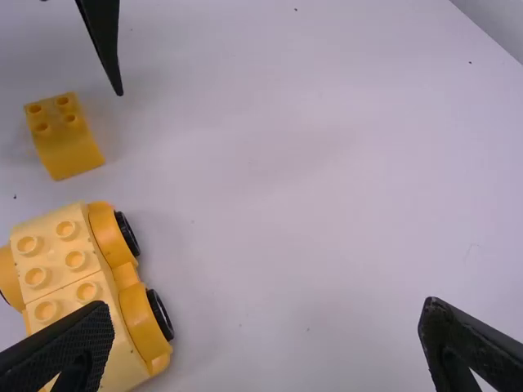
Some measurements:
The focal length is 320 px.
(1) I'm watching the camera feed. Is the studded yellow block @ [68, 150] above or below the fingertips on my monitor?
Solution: above
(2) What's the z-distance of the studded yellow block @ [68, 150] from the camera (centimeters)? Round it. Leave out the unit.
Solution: 19
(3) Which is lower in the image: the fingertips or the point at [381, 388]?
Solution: the point at [381, 388]
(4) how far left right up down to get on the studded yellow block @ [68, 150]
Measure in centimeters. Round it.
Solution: left 12; up 2
